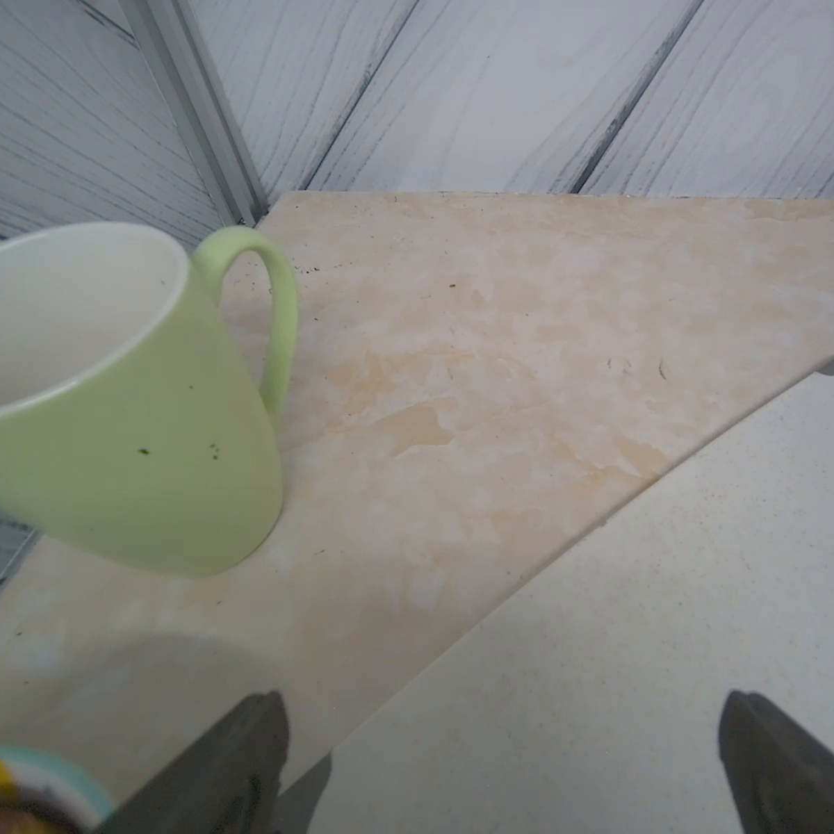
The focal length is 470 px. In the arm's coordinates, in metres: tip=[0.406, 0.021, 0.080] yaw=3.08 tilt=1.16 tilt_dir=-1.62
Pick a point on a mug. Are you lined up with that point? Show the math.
Mug: at (116, 470)
Where the gripper would land, going straight down: (486, 743)
Offset right in the image ≈ -0.092 m
Offset up in the image ≈ 0.045 m
Image right, in the arm's axes = (cos(yaw), sin(yaw)) = (cos(3.08), sin(3.08)) = (-0.998, 0.062)
Image up, in the arm's axes = (-sin(yaw), cos(yaw)) = (-0.062, -0.998)
Move = offset right * image right + offset up * image up = -0.092 * (-0.998, 0.062) + 0.045 * (-0.062, -0.998) = (0.089, -0.051) m
Target = tip + move = (0.406, 0.021) + (0.089, -0.051) = (0.495, -0.030) m
Length of the move = sqrt(0.089^2 + (-0.051)^2) = 0.103 m
Lined up (within 0.02 m)? 0.103 >= 0.02, so no
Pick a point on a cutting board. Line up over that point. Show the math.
Cutting board: at (818, 613)
Where the gripper would land, going straight down: (486, 743)
Offset right in the image ≈ 0.117 m
Offset up in the image ≈ 0.036 m
Image right, in the arm's axes = (cos(yaw), sin(yaw)) = (cos(3.08), sin(3.08)) = (-0.998, 0.062)
Image up, in the arm's axes = (-sin(yaw), cos(yaw)) = (-0.062, -0.998)
Move = offset right * image right + offset up * image up = 0.117 * (-0.998, 0.062) + 0.036 * (-0.062, -0.998) = (-0.119, -0.029) m
Target = tip + move = (0.406, 0.021) + (-0.119, -0.029) = (0.287, -0.008) m
Length of the move = sqrt((-0.119)^2 + (-0.029)^2) = 0.122 m
Already lined up (within 0.02 m)? 0.122 >= 0.02, so no
